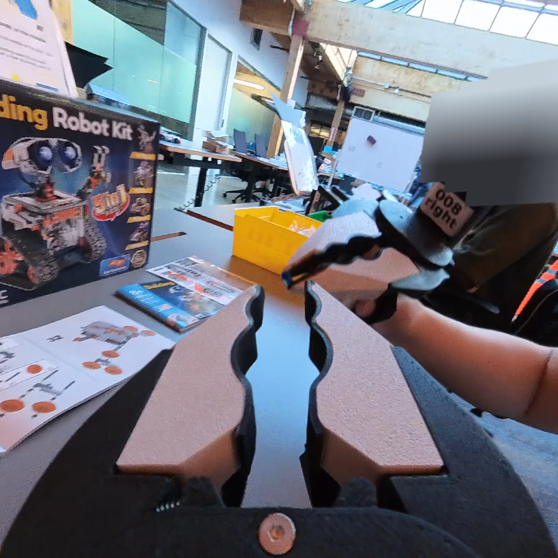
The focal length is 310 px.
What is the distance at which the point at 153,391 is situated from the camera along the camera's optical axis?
0.258 ft

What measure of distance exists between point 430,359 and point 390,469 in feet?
1.05

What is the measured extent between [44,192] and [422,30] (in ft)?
22.05

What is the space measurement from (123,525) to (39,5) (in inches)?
24.84

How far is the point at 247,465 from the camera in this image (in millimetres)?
245

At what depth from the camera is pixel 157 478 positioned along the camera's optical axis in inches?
2.30

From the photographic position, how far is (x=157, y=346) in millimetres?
365

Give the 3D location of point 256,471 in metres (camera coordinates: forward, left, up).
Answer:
(0.246, 0.019, -0.161)

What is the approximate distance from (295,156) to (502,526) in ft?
5.04

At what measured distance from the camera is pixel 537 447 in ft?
4.80

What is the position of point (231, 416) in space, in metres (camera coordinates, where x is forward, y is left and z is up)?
(0.071, 0.011, -0.033)

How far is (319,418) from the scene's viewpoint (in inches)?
2.74

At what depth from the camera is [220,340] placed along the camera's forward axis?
97 mm

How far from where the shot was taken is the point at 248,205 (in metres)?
1.40

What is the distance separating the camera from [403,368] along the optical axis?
0.08 metres

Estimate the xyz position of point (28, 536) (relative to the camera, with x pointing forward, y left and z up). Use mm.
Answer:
(50, 43, -44)

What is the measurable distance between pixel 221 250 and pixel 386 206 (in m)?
0.53
